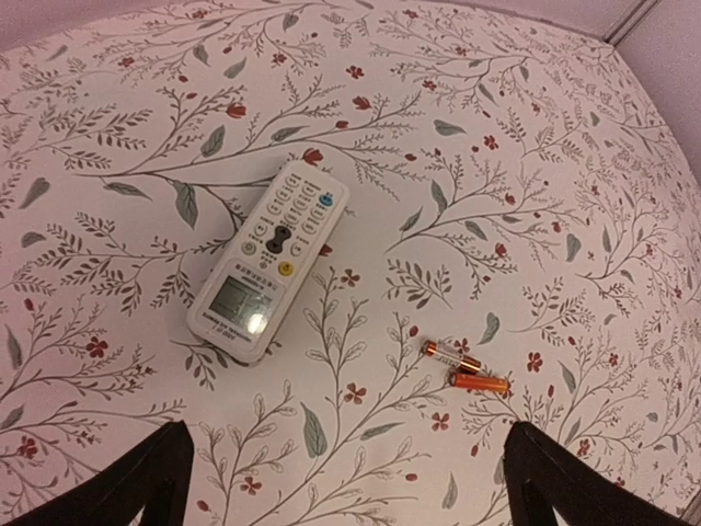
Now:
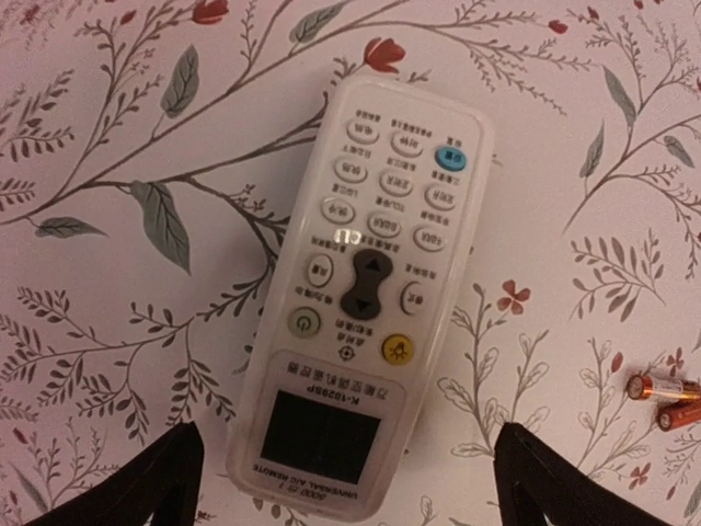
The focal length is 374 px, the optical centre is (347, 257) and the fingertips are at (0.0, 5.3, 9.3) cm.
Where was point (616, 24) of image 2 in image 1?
[451, 159]
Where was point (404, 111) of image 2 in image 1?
[312, 178]
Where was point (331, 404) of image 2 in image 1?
[250, 287]
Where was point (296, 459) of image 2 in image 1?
[226, 313]
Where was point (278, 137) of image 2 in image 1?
[254, 180]
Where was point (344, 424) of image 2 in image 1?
[253, 301]
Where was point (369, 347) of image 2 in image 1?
[273, 265]
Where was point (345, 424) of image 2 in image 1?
[254, 301]
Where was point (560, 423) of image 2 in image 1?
[373, 356]
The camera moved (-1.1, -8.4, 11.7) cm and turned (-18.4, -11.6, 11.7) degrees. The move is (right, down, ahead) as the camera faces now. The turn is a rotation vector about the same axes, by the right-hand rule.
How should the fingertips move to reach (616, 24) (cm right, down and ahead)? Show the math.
In image 1: (451, 159)
Lens distortion: too large to triangulate
Estimated depth ≈ 12.1 cm
Right of the camera ≈ 12.7 cm
Down from the camera ≈ -11.0 cm
Offset = (right, down, depth) - fingertips = (12.7, -11.0, 12.1) - (0.0, 5.3, 9.3) = (12.7, -16.3, 2.8) cm
If I closed now, would that point be between the fingertips? no
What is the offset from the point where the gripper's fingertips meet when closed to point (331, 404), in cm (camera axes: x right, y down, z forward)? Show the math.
In image 1: (250, 287)
Lens distortion: small
Corrected for the turn = (250, 287) rotated by (18.4, 11.6, -11.7) degrees = (322, 178)
Shift in y = 178 - 404 = -226 px
Pixels from centre = 178 - 257 = -79 px
Depth = (focal length × move down - pixels from centre × move ahead) / shift = (374 × (-8.4) - (-79) × 11.7) / (-226) = (-3141.6 - (-924.3)) / (-226) = -2217.3 / (-226) = 9.8 cm
Right of the camera ≈ -0.4 cm
Down from the camera ≈ 4.1 cm
Offset = (right, down, depth) - fingertips = (-0.4, 4.1, 9.8) - (0.0, 5.3, 9.3) = (-0.4, -1.2, 0.5) cm
If I closed now, would that point be between the fingertips? maybe
